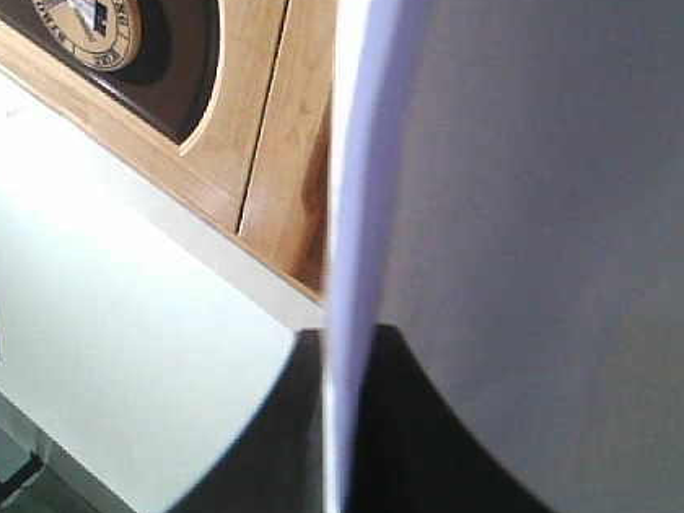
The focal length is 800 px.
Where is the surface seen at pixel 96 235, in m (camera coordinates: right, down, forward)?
(-0.329, -0.029, 1.087)

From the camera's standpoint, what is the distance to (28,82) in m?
0.971

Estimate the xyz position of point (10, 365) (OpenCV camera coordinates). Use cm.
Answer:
(-62.7, 20.4, 156.0)

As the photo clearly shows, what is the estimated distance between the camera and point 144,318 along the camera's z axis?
1.141 metres

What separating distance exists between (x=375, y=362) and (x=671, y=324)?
189 mm

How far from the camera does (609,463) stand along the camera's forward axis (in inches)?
11.38

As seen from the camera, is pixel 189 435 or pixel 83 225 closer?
pixel 83 225

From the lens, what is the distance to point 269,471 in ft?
0.265

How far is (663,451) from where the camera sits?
289mm

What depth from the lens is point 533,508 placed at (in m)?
0.075

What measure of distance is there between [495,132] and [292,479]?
0.221m

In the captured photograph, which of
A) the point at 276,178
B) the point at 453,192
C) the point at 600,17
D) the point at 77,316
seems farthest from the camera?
the point at 77,316

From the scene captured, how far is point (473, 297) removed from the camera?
27.8 cm

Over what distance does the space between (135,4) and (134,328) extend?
0.540 metres

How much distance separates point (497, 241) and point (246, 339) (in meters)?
0.765

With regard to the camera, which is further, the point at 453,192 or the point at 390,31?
the point at 453,192

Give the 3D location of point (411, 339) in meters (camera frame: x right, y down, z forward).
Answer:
(0.024, 0.029, 0.288)

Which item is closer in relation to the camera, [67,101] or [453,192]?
[453,192]

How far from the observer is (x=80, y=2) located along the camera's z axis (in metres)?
0.814

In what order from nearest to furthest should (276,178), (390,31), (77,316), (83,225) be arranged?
(390,31) < (276,178) < (83,225) < (77,316)

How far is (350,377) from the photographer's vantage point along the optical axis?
116 mm

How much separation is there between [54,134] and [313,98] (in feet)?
1.449

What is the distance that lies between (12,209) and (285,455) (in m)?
1.204
